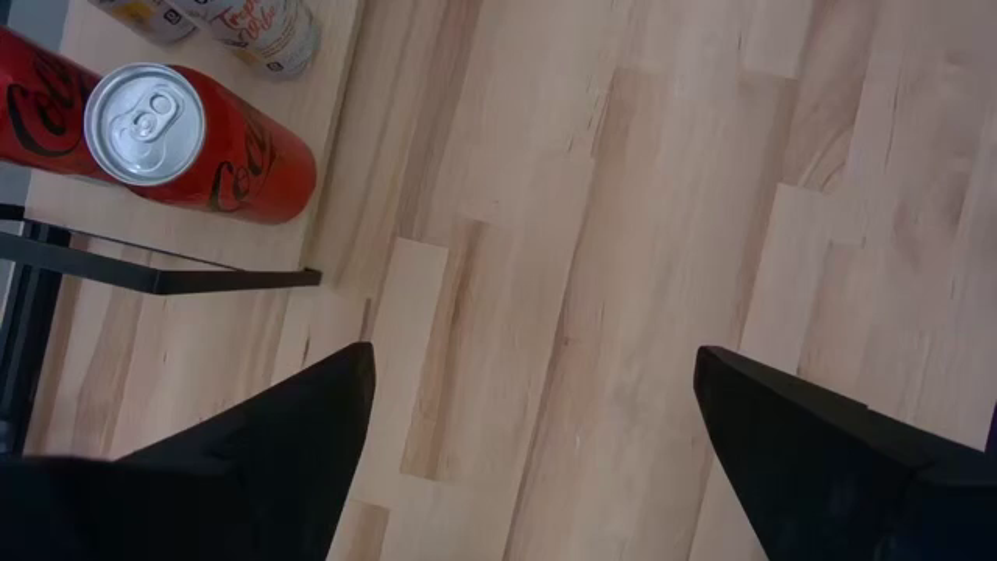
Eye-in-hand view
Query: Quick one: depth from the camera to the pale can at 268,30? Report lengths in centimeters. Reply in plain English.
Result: About 28.8 centimetres.
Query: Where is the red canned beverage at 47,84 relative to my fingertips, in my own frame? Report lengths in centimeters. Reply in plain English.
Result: Roughly 23.4 centimetres left, 6.4 centimetres up and 16.7 centimetres forward.
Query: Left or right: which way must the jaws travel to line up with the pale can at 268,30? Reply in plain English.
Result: Pretty sure it's left.
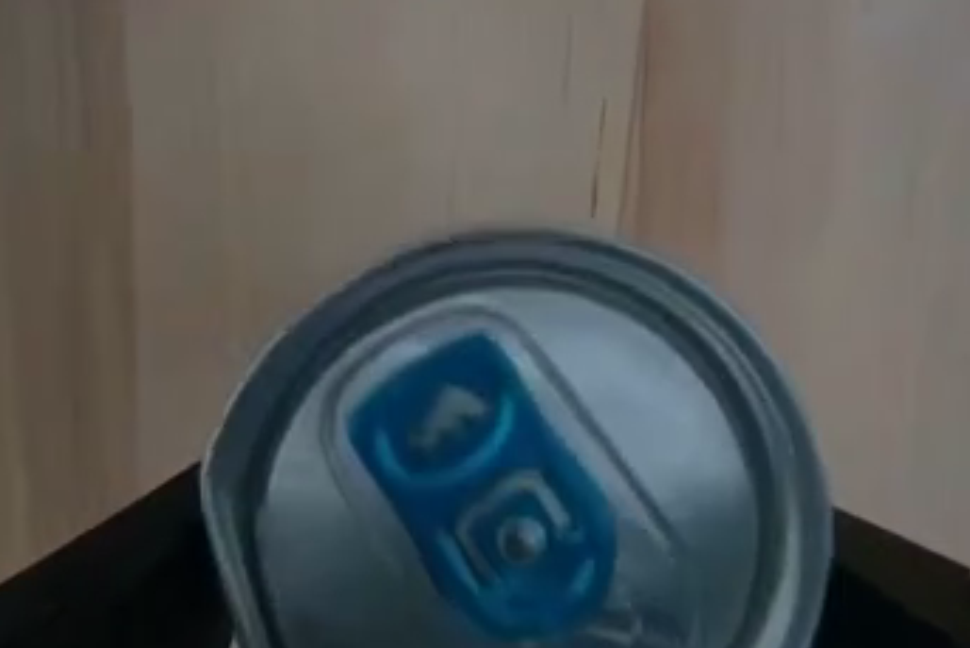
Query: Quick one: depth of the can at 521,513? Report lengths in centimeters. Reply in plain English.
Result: About 7.8 centimetres.
